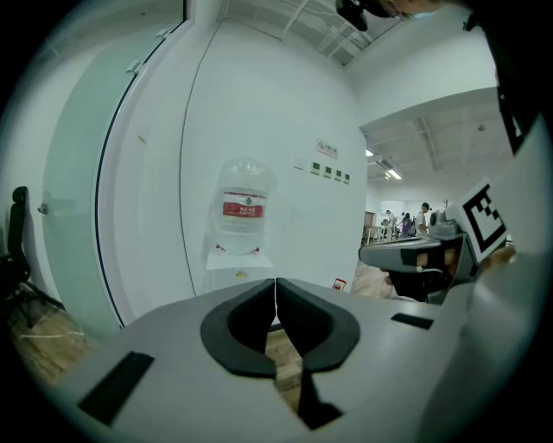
Q1. Estimate the distance between the camera and point column 270, row 271. [mm]
A1. Approx. 574 mm.

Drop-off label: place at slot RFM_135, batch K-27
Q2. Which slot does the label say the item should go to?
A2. RFM_135

Q3. Out of the white dispenser at column 236, row 262 and point column 317, row 240, which is closer in?
A3. The white dispenser at column 236, row 262.

Q4. depth of point column 158, row 168
[mm]
A4. Approx. 539 mm.

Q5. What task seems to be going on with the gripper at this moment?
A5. Unclear; the closed gripper is facing a water dispenser

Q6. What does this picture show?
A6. A fisheye view past a gripper's black jaws shows a white-walled indoor space with a large clear water bottle on a dispenser, a frosted glass door on the left and people in the background on the right.

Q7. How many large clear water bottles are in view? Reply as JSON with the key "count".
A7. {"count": 1}

